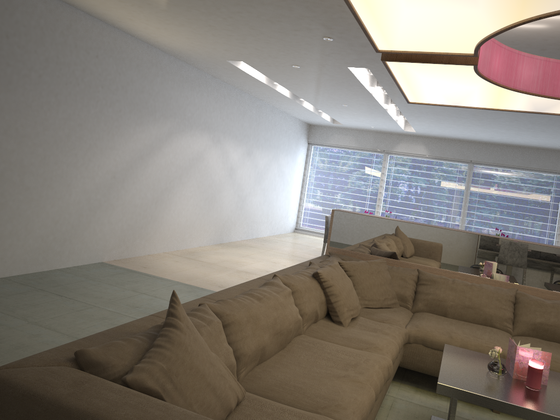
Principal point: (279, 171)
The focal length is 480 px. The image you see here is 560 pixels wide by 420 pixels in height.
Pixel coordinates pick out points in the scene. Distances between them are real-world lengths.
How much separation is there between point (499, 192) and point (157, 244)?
697 centimetres

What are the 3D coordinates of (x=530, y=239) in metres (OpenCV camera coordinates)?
(4.92, 1.33, 9.51)

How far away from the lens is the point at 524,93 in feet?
9.00

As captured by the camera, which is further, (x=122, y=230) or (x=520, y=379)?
(x=122, y=230)

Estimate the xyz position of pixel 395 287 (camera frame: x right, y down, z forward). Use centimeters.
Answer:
(86, 87, 363)

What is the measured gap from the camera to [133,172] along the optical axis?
562cm

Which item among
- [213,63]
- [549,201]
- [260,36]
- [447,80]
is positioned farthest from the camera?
[549,201]

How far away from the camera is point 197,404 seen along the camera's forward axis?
1.39 metres

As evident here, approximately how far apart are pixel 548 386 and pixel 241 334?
5.02 feet

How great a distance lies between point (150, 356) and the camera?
1396mm

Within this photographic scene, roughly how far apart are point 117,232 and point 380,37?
4252 millimetres

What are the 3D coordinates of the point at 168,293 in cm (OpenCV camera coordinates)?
(-103, 112, 447)

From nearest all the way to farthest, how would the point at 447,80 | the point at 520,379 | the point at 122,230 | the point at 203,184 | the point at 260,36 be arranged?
the point at 520,379, the point at 447,80, the point at 260,36, the point at 122,230, the point at 203,184

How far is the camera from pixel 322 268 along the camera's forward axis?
3.07 meters

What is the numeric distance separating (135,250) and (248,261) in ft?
5.14

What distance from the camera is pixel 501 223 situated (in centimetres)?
962

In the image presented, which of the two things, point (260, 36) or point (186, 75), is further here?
point (186, 75)

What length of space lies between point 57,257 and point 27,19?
2.22 metres

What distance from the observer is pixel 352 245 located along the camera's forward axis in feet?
13.5

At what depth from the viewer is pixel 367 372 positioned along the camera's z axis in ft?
7.25

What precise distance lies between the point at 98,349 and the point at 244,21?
3.32 m

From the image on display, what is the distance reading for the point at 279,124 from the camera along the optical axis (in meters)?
9.45

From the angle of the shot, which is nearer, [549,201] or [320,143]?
[549,201]
